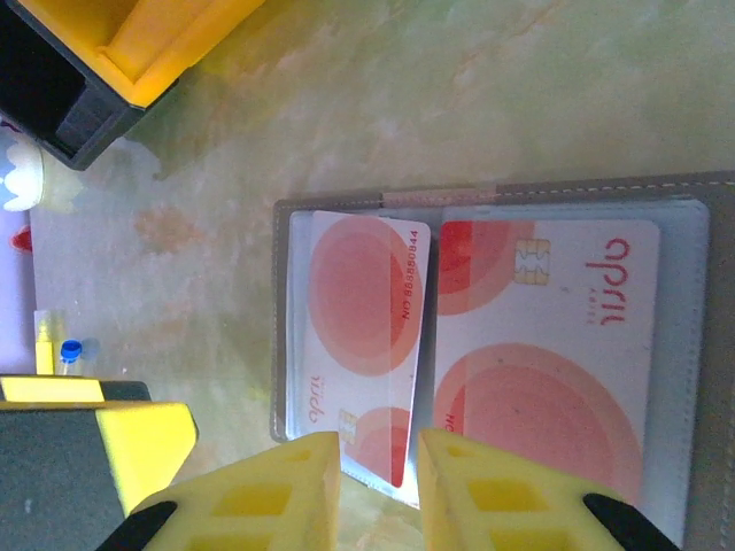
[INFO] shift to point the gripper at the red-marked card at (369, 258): left: 0.002 metres / up: 0.016 metres
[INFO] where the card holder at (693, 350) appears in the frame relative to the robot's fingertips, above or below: above
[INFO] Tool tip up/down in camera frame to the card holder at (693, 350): up
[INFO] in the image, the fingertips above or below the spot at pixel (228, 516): above
